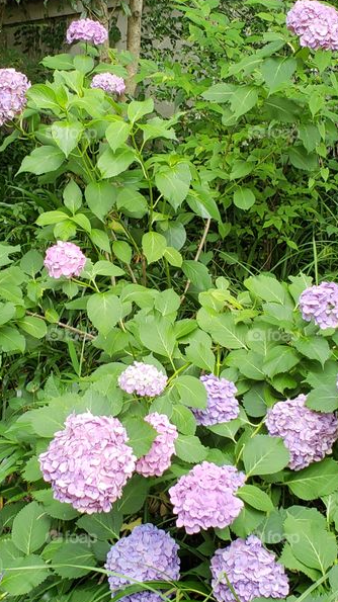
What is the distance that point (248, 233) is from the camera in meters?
2.96

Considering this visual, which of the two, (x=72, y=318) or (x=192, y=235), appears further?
(x=192, y=235)

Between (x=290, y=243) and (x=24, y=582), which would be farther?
(x=290, y=243)

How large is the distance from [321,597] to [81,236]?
4.23 feet

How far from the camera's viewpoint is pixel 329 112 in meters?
2.28

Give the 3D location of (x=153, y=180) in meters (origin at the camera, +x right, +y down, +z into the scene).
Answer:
(-0.04, -0.34, 2.01)

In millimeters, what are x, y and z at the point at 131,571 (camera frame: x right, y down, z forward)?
(-80, 556, 1511)

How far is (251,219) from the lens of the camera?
284 centimetres

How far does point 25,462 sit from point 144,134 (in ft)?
3.15

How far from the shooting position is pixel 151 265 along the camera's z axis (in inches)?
97.9

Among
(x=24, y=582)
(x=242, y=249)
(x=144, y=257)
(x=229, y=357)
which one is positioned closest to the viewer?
(x=24, y=582)

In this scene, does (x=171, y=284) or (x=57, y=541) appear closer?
(x=57, y=541)

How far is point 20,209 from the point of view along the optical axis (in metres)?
3.25

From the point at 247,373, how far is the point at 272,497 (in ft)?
0.97

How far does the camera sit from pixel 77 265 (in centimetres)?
183

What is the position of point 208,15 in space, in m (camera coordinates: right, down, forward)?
(0.15, -1.07, 2.69)

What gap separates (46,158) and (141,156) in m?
0.27

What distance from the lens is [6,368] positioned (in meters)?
2.41

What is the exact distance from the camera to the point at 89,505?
1379 millimetres

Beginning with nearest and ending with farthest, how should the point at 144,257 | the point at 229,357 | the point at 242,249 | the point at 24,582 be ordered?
the point at 24,582 < the point at 229,357 < the point at 144,257 < the point at 242,249

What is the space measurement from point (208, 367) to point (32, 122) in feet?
3.02

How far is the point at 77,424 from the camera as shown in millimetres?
1416

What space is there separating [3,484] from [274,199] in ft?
5.19
